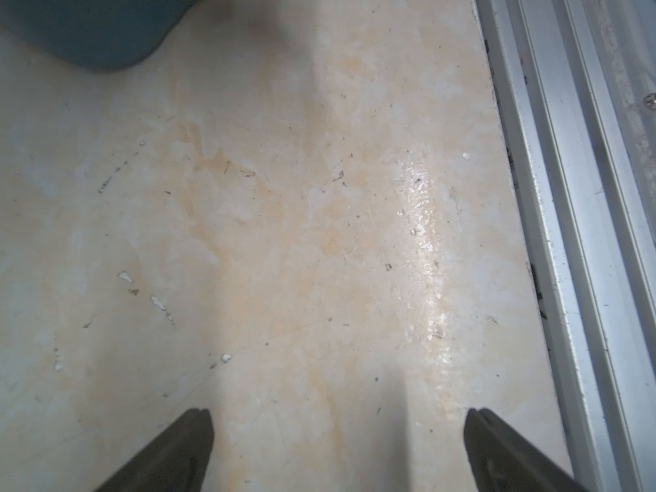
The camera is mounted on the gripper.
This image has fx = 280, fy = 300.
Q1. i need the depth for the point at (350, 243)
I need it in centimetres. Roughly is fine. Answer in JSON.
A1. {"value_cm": 14}

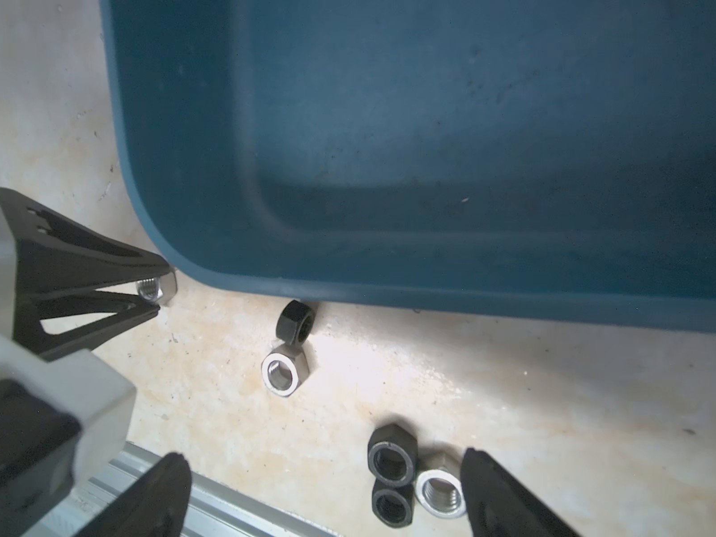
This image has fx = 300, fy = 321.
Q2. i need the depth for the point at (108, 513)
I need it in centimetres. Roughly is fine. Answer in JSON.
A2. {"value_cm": 6}

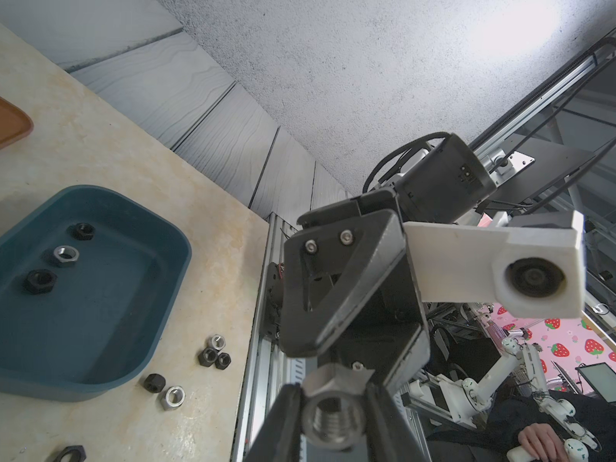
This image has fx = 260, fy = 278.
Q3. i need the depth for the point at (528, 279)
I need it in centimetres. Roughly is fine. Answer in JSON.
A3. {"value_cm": 12}

